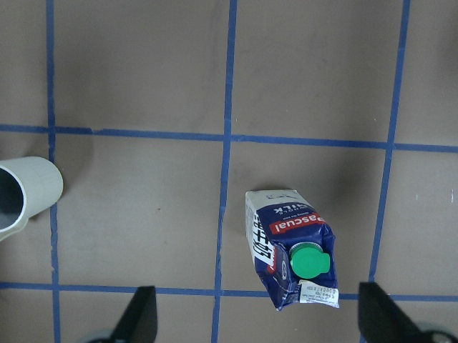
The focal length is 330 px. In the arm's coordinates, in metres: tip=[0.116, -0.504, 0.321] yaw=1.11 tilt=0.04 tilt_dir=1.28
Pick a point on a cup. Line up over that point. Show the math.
Cup: at (31, 180)
Where the gripper would land: (231, 187)
Offset right in the image ≈ -0.243 m
Offset up in the image ≈ 0.027 m
Image right, in the arm's axes = (cos(yaw), sin(yaw)) = (cos(1.11), sin(1.11)) = (0.445, 0.896)
Image up, in the arm's axes = (-sin(yaw), cos(yaw)) = (-0.896, 0.445)
Move = offset right × image right + offset up × image up = -0.243 × (0.445, 0.896) + 0.027 × (-0.896, 0.445) = (-0.132, -0.206) m
Target = tip + move = (0.116, -0.504) + (-0.132, -0.206) = (-0.016, -0.710) m
Length of the move = √((-0.132)² + (-0.206)²) = 0.245 m
Lined up to begin with (within 0.02 m)? 0.245 ≥ 0.02, so no
